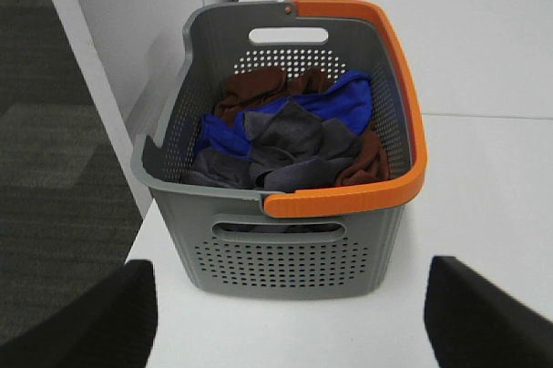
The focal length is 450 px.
The grey basket near (202, 227), relative to the gripper: left side or right side?
=> left
Estimate depth: the grey basket near (202, 227). Use meters. Digits only.
=> 0.409
Please find the distance between the charcoal-grey towel near (291, 146) and the gripper's fingertips. Use meters. Digits only.
=> 0.409
